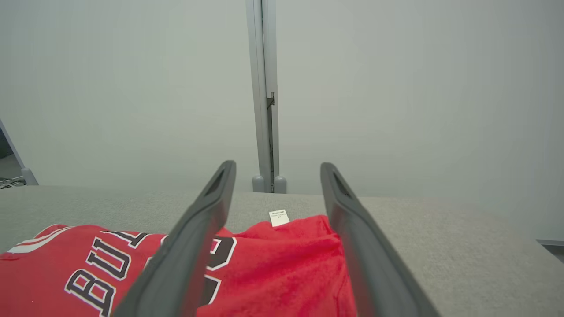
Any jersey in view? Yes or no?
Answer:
Yes.
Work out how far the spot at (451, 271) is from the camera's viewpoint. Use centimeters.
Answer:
23.2
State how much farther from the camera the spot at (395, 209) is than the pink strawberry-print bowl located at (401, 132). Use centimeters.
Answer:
Not found.
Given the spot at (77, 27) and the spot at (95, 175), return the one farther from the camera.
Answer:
spot at (95, 175)
